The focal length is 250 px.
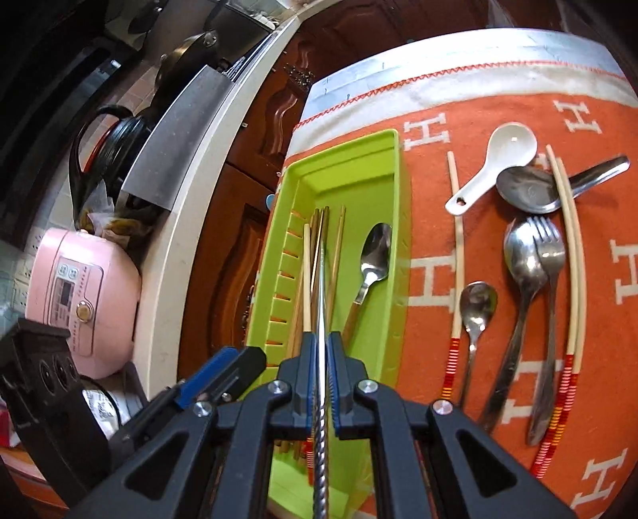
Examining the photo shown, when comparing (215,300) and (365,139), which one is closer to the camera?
(365,139)

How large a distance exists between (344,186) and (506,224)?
0.153m

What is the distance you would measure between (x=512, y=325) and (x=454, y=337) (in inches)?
1.58

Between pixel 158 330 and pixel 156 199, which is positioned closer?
pixel 158 330

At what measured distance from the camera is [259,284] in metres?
0.197

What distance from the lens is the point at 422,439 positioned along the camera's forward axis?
0.063 metres

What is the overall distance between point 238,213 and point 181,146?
0.519ft

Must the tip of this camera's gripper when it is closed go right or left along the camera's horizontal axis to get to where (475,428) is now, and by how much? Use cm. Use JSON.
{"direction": "right", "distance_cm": 4.7}

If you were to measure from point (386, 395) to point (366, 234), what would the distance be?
14.6cm

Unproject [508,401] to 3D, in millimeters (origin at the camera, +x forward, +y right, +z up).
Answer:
(100, 116, -77)

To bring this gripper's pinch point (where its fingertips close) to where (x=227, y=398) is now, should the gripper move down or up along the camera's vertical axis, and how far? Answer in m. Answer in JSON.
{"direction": "down", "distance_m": 0.029}

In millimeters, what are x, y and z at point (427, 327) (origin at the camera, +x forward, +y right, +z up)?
(151, 73, -35)

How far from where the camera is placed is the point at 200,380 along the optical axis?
0.131 meters

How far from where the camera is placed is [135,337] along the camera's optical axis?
0.947ft

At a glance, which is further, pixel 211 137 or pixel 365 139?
pixel 211 137

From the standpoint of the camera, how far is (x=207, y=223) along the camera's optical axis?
0.314 metres

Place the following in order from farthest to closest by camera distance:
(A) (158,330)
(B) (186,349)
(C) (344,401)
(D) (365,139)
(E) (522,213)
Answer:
1. (B) (186,349)
2. (A) (158,330)
3. (D) (365,139)
4. (E) (522,213)
5. (C) (344,401)

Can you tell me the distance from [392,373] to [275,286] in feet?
0.396

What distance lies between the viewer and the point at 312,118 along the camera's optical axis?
1.018 feet

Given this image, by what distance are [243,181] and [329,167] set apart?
0.715 feet

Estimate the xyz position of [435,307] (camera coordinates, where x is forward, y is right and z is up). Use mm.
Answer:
(151, 78, -21)

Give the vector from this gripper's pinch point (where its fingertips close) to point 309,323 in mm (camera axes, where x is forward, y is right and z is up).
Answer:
(66, -10, -3)

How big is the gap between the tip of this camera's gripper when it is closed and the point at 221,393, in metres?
0.062

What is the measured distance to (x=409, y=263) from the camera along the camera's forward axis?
166mm

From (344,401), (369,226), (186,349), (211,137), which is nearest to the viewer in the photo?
(344,401)

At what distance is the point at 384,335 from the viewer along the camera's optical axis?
0.121 metres

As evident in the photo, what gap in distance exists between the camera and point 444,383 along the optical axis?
129mm
